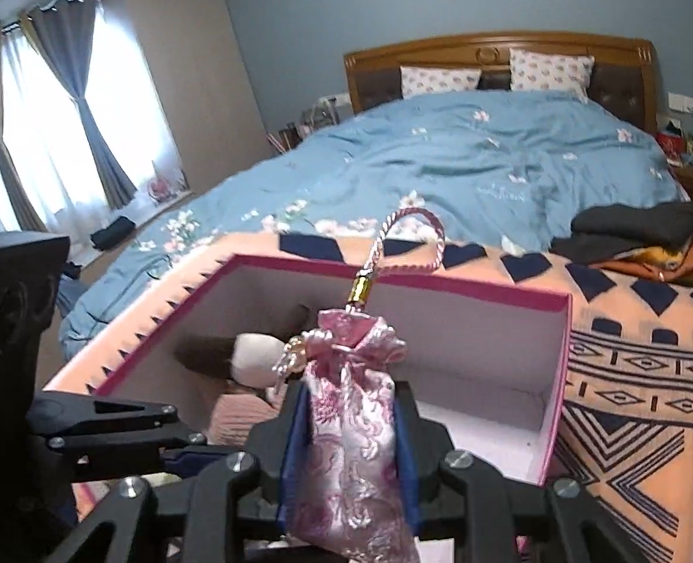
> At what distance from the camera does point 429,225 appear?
0.643 m
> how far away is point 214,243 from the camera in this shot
0.673 m
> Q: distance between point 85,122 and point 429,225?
2.389 m
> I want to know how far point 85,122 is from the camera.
1.760 m
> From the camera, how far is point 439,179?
0.825 m
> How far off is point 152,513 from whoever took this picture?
0.056 m
